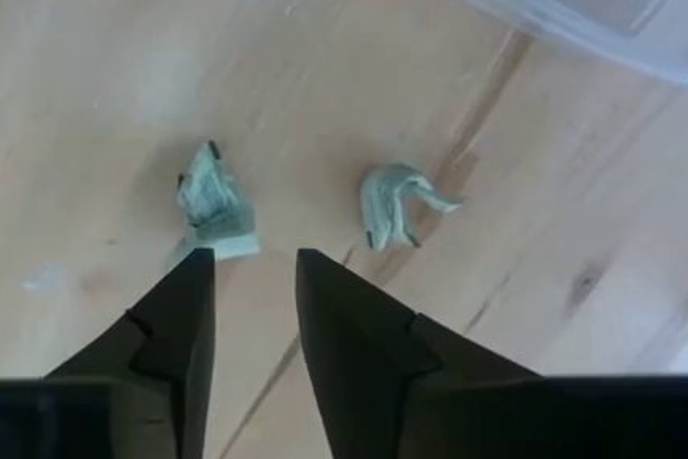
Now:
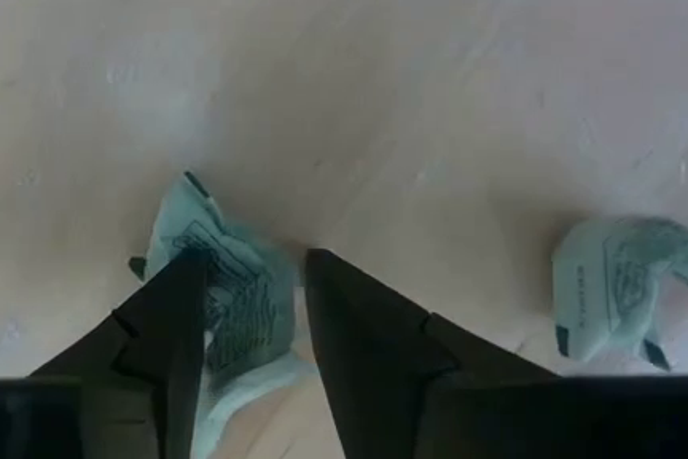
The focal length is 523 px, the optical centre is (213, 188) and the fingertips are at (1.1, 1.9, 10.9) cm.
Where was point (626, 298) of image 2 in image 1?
[389, 209]
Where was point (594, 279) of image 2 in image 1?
[376, 201]
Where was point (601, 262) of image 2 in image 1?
[377, 190]
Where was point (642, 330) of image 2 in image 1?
[400, 226]
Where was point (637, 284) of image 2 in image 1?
[391, 200]
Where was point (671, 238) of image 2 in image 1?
[402, 174]
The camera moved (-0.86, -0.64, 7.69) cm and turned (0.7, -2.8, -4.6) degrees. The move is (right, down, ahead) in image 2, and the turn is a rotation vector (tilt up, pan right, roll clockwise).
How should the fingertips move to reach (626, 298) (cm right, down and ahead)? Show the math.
In image 1: (389, 209)
Lens distortion: small
Without the rotation = (389, 209) rotated by (-0.7, 2.8, 4.6) degrees = (415, 231)
Disparity in x = 415 - 626 = -211 px
Pixels from centre = 415 - 213 = 202 px
Depth = (focal length × move right - pixels from centre × move ahead) / disparity = (523 × (-0.86) - 202 × 7.69) / (-211) = (-449.78 - 1553.38) / (-211) = -2003.16 / (-211) = 9.5 cm
Right of the camera = (x - centre x) × depth / focal length = (626 - 213) × 9.5 / 523 = 7.5 cm
Down from the camera = (y - centre y) × depth / focal length = (298 - 188) × 9.5 / 523 = 2.0 cm
From the fingertips = (right, down, depth) - fingertips = (7.5, 2.0, 9.5) - (1.1, 1.9, 10.9) = (6.4, 0.1, -1.4) cm
If I closed now, would that point be between the fingertips? no
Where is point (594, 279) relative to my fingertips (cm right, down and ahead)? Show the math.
In image 1: (376, 201)
Lens distortion: small
Without the rotation = (376, 201) rotated by (-0.7, 2.8, 4.6) degrees = (403, 222)
Disparity in x = 403 - 594 = -191 px
Pixels from centre = 403 - 213 = 190 px
Depth = (focal length × move right - pixels from centre × move ahead) / disparity = (523 × (-0.86) - 190 × 7.69) / (-191) = (-449.78 - 1461.1) / (-191) = -1910.88 / (-191) = 10.0 cm
Right of the camera = (x - centre x) × depth / focal length = (594 - 213) × 10.0 / 523 = 7.3 cm
Down from the camera = (y - centre y) × depth / focal length = (279 - 188) × 10.0 / 523 = 1.7 cm
From the fingertips = (right, down, depth) - fingertips = (7.3, 1.7, 10.0) - (1.1, 1.9, 10.9) = (6.2, -0.2, -0.9) cm
If I closed now, would that point be between the fingertips? no
